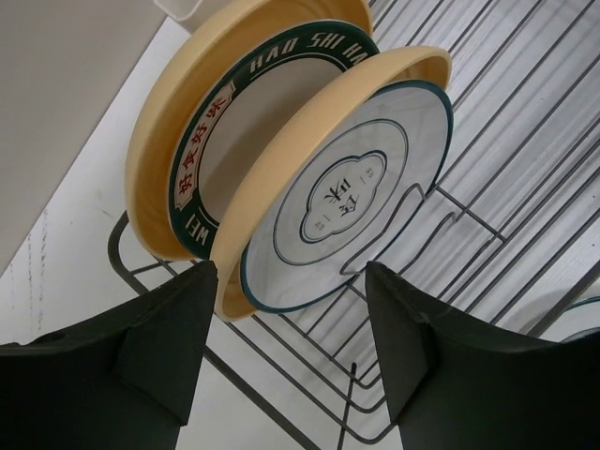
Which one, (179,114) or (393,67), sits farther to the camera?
(179,114)

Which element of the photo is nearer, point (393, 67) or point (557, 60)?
point (393, 67)

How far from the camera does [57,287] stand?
1.311 feet

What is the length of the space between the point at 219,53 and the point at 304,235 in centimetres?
12.2

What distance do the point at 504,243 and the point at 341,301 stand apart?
0.488ft

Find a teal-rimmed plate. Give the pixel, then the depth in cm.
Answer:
(202, 142), 19.2 cm

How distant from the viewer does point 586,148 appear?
29.3 centimetres

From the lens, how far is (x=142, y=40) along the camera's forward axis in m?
0.352

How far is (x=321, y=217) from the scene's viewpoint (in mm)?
244

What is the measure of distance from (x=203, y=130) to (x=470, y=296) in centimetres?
25.9

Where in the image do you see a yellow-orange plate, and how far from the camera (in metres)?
(150, 159), 0.174 metres

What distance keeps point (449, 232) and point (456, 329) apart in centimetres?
25.7

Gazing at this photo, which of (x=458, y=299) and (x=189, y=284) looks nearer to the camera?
(x=189, y=284)

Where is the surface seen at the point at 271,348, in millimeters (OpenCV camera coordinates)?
(-30, 115, 356)

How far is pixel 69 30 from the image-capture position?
11.39 inches

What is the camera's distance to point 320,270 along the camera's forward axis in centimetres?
28.9

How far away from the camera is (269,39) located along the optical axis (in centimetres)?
17.7

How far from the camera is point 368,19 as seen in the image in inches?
8.37

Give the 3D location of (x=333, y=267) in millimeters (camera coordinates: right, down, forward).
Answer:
(25, 31, 302)
